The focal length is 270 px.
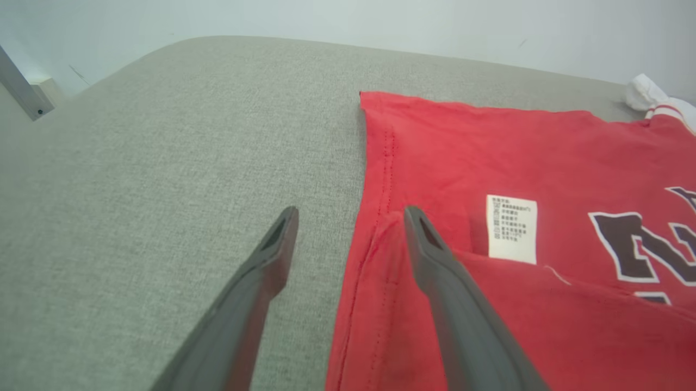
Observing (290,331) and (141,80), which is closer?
(290,331)

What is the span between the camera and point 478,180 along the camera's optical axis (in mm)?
178

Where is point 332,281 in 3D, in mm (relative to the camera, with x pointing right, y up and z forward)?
(-9, -38, 131)

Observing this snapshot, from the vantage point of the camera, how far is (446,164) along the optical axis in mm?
184

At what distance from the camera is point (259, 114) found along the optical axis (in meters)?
0.210

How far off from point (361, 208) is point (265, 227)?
0.184ft

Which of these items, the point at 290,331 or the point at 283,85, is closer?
the point at 290,331

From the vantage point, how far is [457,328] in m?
0.063

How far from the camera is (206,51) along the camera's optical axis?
0.315 meters

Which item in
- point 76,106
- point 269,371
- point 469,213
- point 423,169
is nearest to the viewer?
point 269,371

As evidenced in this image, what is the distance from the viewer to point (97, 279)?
0.413 ft

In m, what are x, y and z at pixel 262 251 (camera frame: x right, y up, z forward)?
(-0.027, -0.014, 0.082)

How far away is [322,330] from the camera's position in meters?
0.119

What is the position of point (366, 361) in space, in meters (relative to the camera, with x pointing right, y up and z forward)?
(0.007, -0.063, 0.106)

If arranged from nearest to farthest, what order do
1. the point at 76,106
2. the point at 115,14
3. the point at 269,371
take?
the point at 269,371
the point at 76,106
the point at 115,14

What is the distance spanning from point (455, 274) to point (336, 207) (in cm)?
9.2

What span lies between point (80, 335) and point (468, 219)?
20.6 cm

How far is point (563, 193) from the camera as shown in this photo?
17.2cm

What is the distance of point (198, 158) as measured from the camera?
0.175 m

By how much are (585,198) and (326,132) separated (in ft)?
0.606

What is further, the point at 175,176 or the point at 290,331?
the point at 175,176

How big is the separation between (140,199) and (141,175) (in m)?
0.021

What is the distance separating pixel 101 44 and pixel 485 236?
0.851 meters
